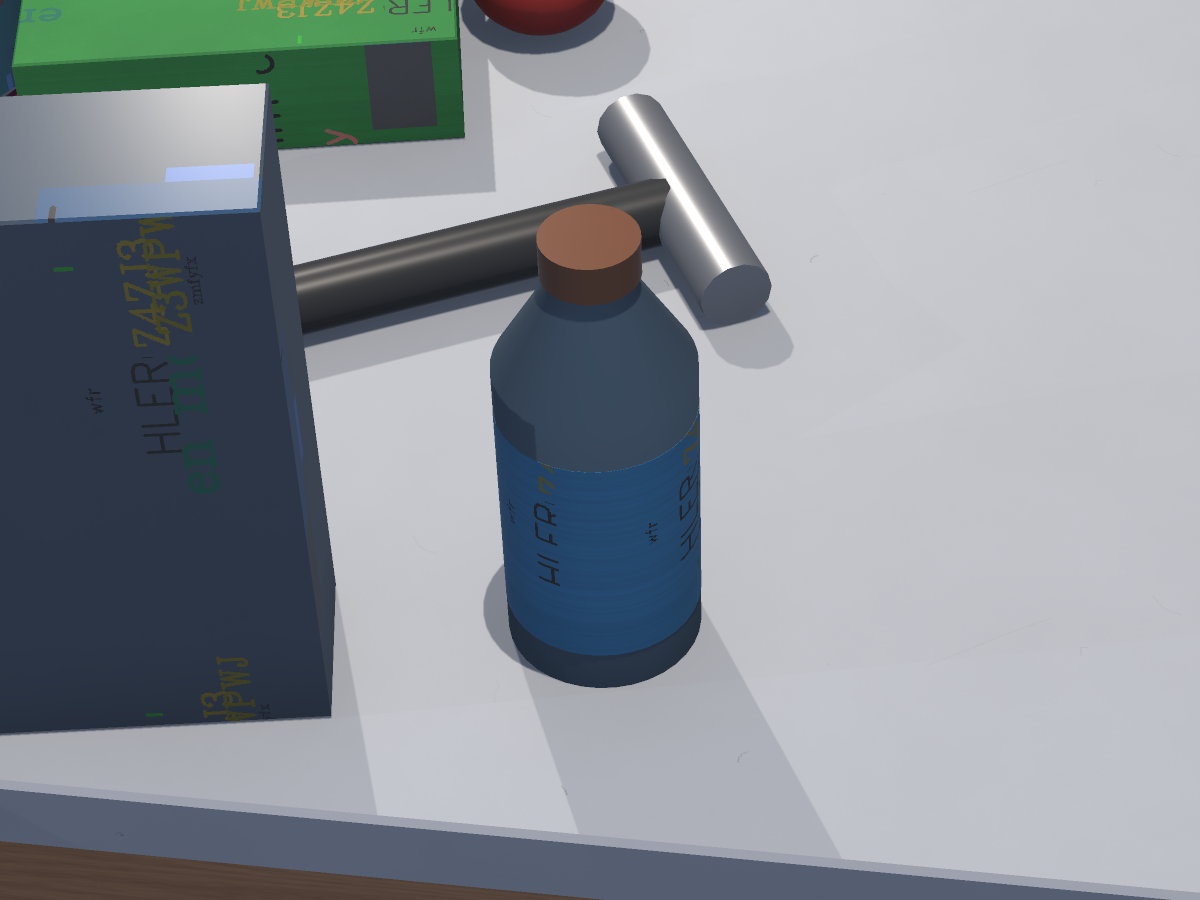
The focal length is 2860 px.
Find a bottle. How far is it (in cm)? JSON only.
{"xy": [598, 461], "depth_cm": 83.3}
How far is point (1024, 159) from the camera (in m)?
1.09
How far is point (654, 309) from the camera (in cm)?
83.1
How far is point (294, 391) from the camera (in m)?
0.83
